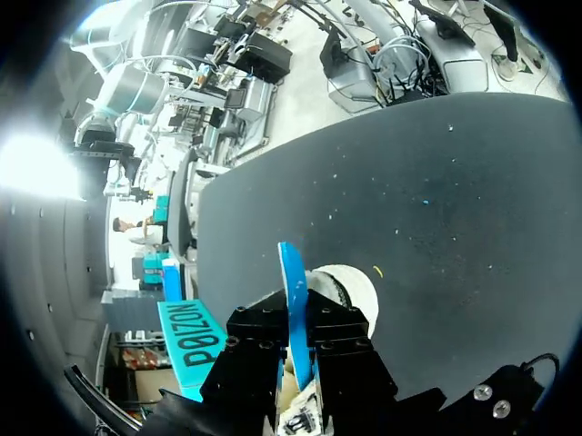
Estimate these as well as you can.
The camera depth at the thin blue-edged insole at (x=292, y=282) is ten centimetres.
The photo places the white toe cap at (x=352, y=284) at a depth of fourteen centimetres.
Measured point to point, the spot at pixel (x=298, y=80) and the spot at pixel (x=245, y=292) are one hundred eighty-two centimetres apart.
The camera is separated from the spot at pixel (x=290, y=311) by nine centimetres.
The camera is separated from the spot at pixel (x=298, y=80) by one hundred forty-two centimetres.
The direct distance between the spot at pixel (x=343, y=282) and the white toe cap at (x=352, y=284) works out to one centimetre.
